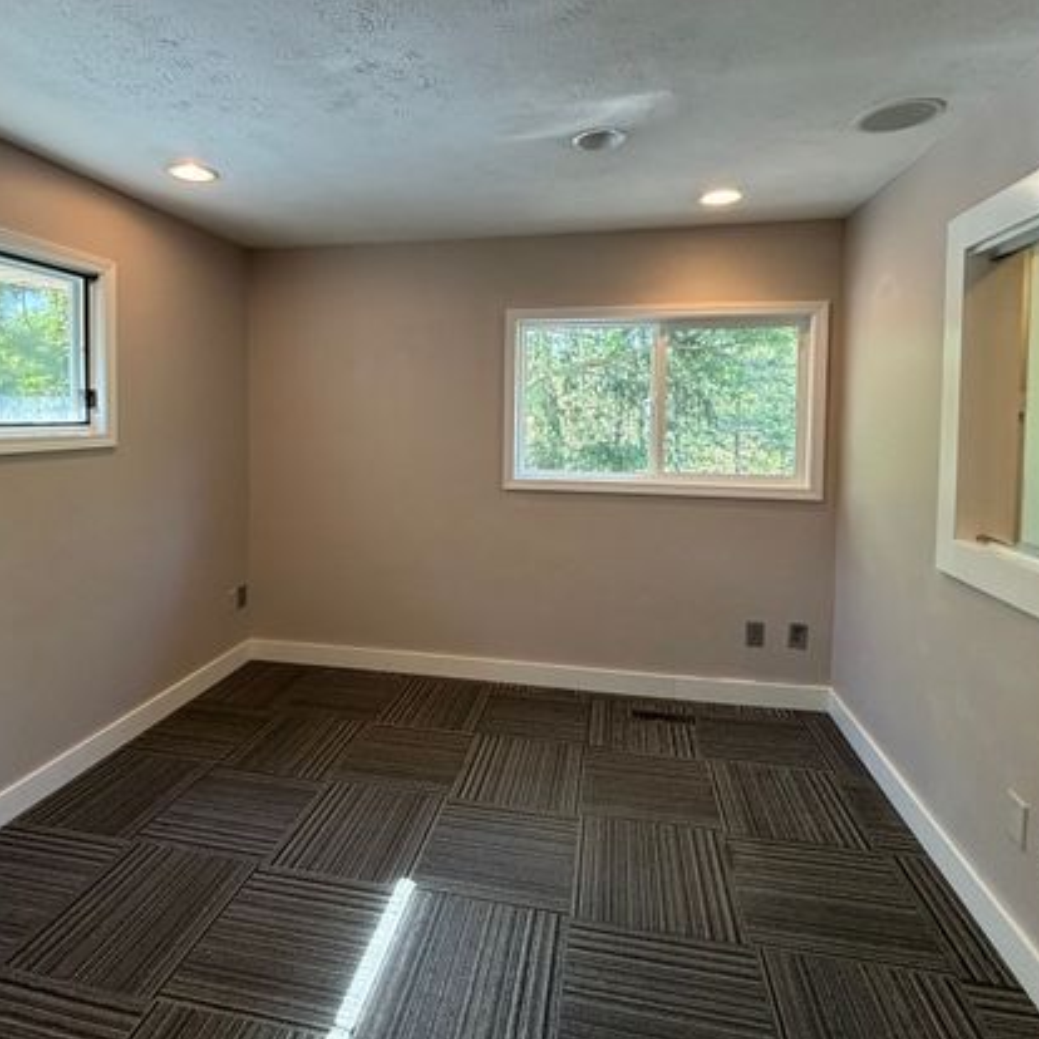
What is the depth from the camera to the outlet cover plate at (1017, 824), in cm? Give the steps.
Edge pixels: (1018, 794), (1019, 849)
Real span parallel to the image plane: about 14.4 cm
Apparent span = sqrt((1019 - 1018)^2 + (849 - 794)^2) = 55 px
Focal length: about 660 px
Depth = focal length * real span / apparent span = 660 * 14.4 / 55 = 172.8 cm
